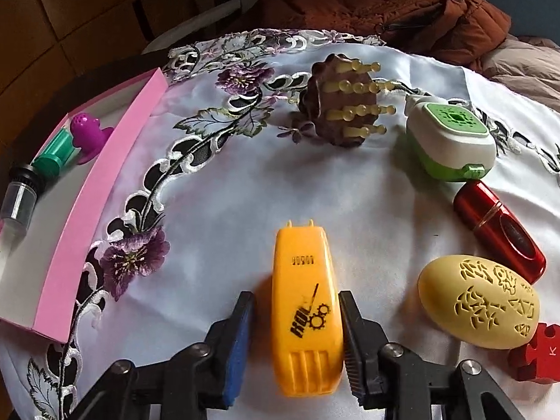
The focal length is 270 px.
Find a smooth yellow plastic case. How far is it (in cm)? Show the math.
Pixel: (307, 320)
Opposite edges: (272, 309), (339, 307)
Size in the image = sqrt((339 - 272)**2 + (309 - 307)**2) = 67 px
True size ~ 2.4 cm
Depth = focal length * true size / size in the image = 270 * 2.4 / 67 = 9.7 cm
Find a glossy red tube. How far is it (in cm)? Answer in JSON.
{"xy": [478, 206], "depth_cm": 12.4}
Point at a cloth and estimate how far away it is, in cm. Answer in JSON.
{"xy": [220, 163], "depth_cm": 18.0}
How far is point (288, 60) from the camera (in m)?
0.26
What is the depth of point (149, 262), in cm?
14.5
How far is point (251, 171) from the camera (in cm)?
17.0
